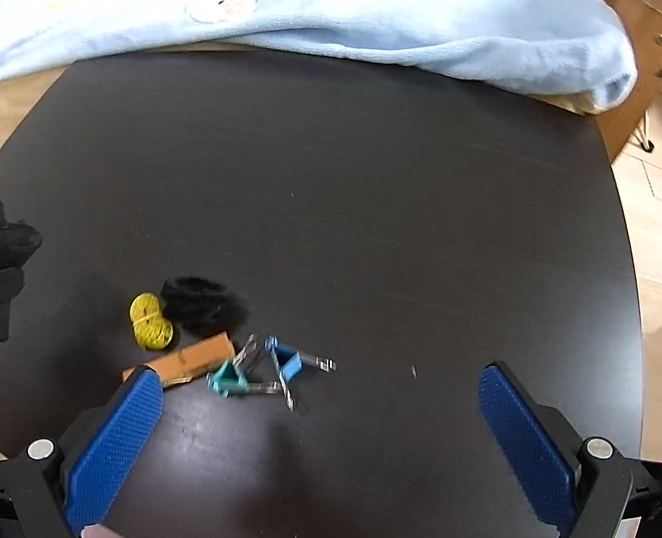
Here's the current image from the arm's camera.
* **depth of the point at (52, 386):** 17.9 cm.
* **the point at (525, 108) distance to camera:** 28.4 cm.
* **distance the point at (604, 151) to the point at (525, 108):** 8.2 cm.
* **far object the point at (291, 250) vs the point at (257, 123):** The point at (257, 123).
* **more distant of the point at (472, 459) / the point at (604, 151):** The point at (604, 151).
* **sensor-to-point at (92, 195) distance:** 24.5 cm.
